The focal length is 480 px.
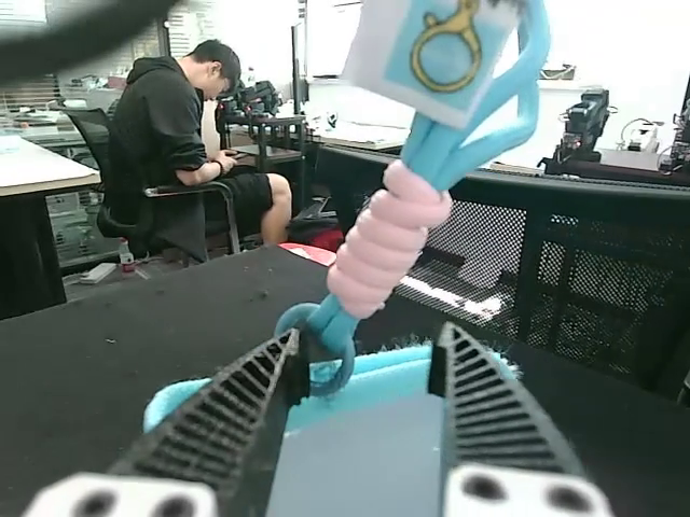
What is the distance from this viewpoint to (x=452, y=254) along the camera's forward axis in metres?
0.57

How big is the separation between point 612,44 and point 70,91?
2652mm

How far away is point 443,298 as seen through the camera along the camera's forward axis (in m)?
0.61

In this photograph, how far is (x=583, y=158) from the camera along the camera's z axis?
1175mm

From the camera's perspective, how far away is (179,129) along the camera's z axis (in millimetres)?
1608

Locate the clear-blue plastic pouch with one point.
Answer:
[356,446]

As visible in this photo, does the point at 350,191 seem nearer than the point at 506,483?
No

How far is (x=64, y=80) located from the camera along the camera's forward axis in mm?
2608

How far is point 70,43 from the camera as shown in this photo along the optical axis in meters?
2.56

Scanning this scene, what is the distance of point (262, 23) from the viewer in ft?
9.75

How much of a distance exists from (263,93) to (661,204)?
214.0 cm

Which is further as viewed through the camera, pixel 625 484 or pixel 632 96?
pixel 632 96

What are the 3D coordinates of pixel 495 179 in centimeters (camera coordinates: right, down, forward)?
(14.1, -7.9, 48.1)

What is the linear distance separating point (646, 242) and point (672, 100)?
5.473 feet

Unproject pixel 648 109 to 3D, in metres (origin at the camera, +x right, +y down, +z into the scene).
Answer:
(1.105, -0.560, 1.822)

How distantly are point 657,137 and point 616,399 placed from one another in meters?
1.22

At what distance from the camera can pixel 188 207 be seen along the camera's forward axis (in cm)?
174.3
